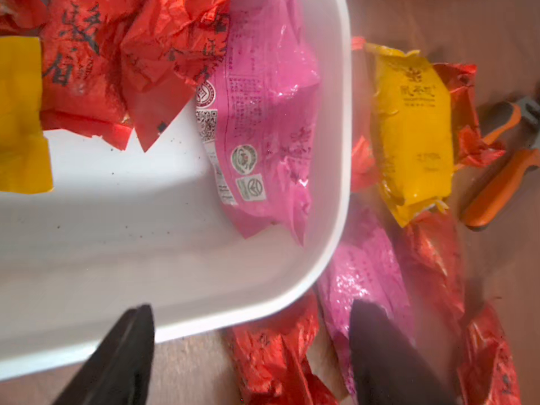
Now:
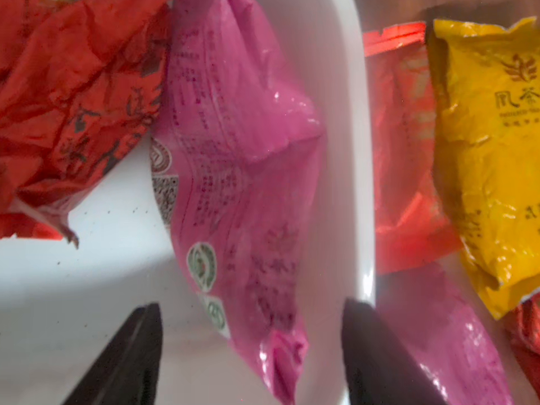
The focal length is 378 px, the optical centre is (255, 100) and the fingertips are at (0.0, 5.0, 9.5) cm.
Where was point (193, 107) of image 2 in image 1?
[247, 54]
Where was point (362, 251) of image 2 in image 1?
[344, 146]
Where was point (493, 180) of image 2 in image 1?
[400, 137]
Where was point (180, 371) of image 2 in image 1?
[199, 260]
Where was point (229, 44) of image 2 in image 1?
[281, 16]
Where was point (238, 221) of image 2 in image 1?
[269, 129]
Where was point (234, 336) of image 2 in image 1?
[269, 195]
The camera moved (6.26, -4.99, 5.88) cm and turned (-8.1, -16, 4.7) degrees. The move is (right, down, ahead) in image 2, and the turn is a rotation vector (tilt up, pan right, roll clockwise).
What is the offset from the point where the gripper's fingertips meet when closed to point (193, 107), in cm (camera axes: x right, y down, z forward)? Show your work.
In image 1: (247, 54)
Lens distortion: small
Corrected for the turn = (247, 54) rotated by (8.1, 16, -4.7) degrees = (350, -8)
Shift in x = 350 - 193 = 157 px
Pixels from centre = 350 - 255 = 95 px
Depth = (focal length * move right - pixels from centre * move ahead) / shift = (378 * 6.26 - 95 * 5.88) / 157 = (2366.28 - 558.6) / 157 = 1807.68 / 157 = 11.5 cm
Right of the camera = (x - centre x) * depth / focal length = (193 - 255) * 11.5 / 378 = -1.9 cm
Down from the camera = (y - centre y) * depth / focal length = (107 - 100) * 11.5 / 378 = 0.2 cm
Offset = (right, down, depth) - fingertips = (-1.9, 0.2, 11.5) - (0.0, 5.0, 9.5) = (-1.9, -4.8, 2.0) cm
Would the fingertips close on that exact spot? no
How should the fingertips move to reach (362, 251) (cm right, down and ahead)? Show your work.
In image 1: (344, 146)
Lens distortion: small
Corrected for the turn = (344, 146) rotated by (8.1, 16, -4.7) degrees = (467, 81)
Shift in y = 81 - 251 = -170 px
Pixels from centre = 81 - 100 = -19 px
Depth = (focal length * move down - pixels from centre * move ahead) / shift = (378 * (-4.99) - (-19) * 5.88) / (-170) = (-1886.22 - (-111.72)) / (-170) = -1774.5 / (-170) = 10.4 cm
Right of the camera ~ 3.0 cm
Down from the camera ~ 3.9 cm
Offset = (right, down, depth) - fingertips = (3.0, 3.9, 10.4) - (0.0, 5.0, 9.5) = (3.0, -1.1, 0.9) cm
Would the fingertips close on that exact spot? maybe
